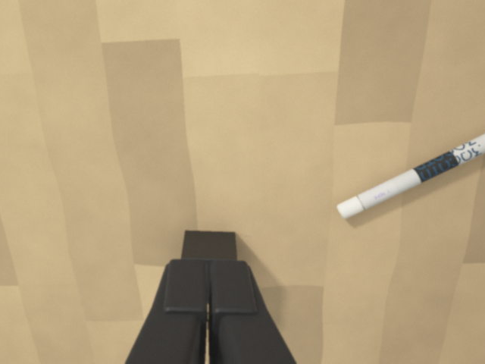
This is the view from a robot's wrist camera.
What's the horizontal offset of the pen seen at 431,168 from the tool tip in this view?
0.127 metres to the right
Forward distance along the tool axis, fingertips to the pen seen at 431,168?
approx. 0.120 metres
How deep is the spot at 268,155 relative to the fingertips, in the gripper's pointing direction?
approx. 0.132 metres
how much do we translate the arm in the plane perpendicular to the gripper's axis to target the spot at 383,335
0.127 metres to the right and 0.137 metres down
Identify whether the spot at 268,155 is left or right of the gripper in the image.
right
